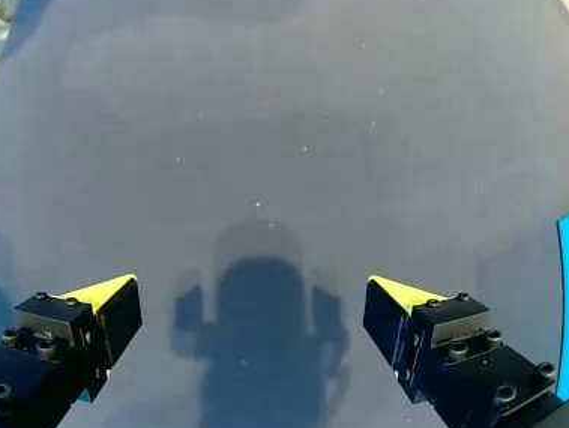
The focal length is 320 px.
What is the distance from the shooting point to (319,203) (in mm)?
251

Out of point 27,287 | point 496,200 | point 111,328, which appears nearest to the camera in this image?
point 111,328

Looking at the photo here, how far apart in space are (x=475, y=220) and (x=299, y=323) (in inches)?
7.24

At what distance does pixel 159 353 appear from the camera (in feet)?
0.75

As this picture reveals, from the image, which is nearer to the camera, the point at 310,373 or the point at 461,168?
the point at 310,373

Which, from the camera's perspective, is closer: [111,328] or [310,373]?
[111,328]

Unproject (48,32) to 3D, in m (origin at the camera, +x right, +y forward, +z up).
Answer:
(-0.282, 0.252, 0.209)

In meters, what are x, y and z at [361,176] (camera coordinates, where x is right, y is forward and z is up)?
(0.064, 0.256, 0.030)

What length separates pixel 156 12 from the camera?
263 mm

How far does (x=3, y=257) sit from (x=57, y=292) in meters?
0.08

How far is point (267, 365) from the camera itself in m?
0.23

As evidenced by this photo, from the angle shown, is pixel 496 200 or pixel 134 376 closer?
pixel 134 376

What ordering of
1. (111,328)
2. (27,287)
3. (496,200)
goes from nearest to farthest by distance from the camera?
(111,328), (27,287), (496,200)

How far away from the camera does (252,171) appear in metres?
0.25

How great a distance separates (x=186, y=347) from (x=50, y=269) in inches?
5.60

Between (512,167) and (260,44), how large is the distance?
0.29 metres

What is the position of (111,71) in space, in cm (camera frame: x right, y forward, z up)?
(-16.8, 25.2, 13.6)

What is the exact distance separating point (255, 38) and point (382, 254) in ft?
0.74

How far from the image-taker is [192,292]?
0.24 m

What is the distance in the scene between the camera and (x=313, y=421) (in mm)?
229

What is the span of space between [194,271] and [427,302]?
0.19 metres

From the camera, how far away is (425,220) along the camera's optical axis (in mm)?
256

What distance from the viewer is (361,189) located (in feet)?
0.83
